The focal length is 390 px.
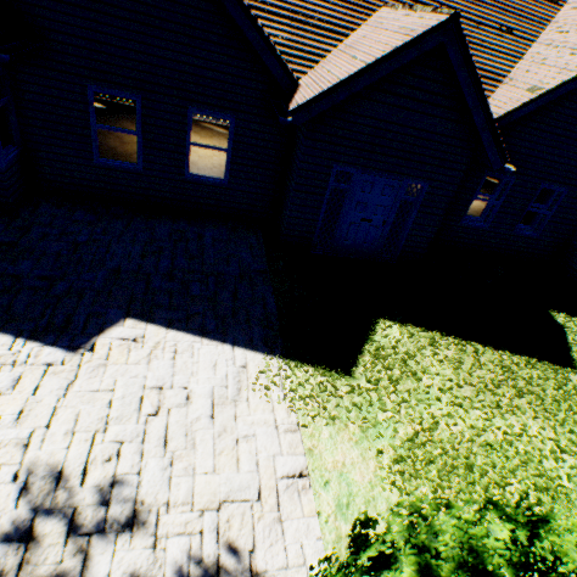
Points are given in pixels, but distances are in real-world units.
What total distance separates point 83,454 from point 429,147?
356 inches

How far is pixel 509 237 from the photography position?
41.0 ft

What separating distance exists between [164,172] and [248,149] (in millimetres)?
2112

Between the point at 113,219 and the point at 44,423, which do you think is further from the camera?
the point at 113,219

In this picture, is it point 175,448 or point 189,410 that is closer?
point 175,448

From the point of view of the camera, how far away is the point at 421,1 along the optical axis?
1080cm

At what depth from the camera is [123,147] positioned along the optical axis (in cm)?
1353

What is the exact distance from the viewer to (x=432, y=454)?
5.60m

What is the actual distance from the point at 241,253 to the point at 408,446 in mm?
5796

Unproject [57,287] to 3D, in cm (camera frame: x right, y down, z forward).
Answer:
(-407, 3, 714)

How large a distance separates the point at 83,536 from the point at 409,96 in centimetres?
936

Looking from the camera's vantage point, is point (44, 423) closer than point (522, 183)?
Yes

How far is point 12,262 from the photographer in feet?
24.5

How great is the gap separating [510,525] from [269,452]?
306 centimetres

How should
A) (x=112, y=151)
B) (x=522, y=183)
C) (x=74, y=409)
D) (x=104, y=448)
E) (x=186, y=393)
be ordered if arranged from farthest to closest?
(x=112, y=151) > (x=522, y=183) > (x=186, y=393) > (x=74, y=409) > (x=104, y=448)

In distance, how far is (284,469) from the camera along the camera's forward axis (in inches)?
198

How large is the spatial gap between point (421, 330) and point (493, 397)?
198 centimetres

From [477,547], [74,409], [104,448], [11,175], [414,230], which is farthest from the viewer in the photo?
[414,230]

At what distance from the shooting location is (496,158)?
907 cm

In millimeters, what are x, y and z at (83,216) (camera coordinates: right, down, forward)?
(-4684, -1604, 9378)

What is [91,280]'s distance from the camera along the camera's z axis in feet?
24.6

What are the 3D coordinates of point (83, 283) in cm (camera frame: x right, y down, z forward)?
(-376, -6, 740)

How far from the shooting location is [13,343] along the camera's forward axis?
5907 mm
